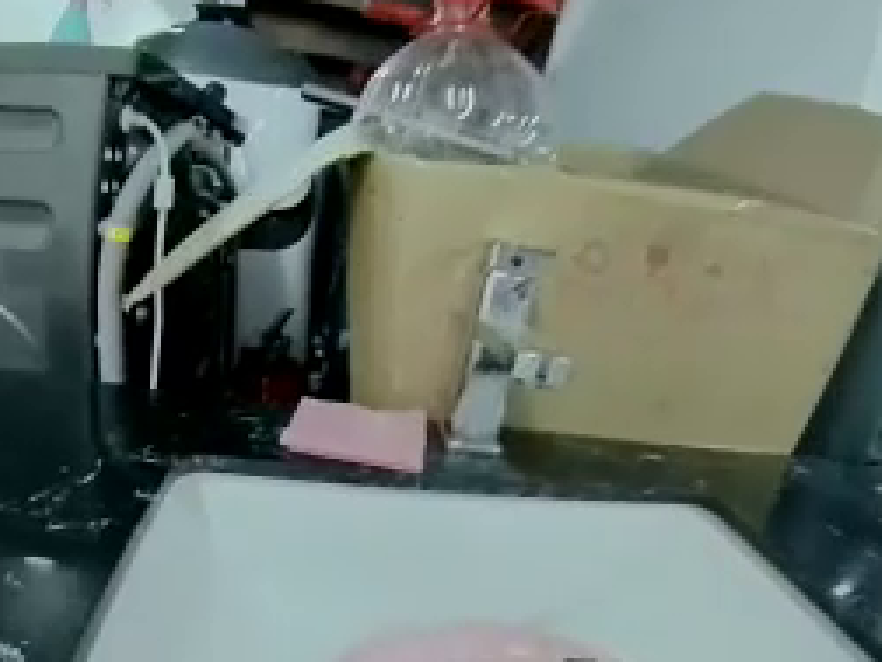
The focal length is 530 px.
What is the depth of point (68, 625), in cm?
18.0
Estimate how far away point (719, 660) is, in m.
0.276
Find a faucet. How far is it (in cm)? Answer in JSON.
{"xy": [505, 341], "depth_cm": 34.7}
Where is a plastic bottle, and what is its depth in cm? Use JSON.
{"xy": [453, 85], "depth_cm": 51.4}
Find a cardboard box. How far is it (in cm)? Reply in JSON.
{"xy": [607, 316], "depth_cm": 48.3}
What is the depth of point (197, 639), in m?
0.214
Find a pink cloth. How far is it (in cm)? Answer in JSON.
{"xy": [362, 429], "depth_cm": 42.2}
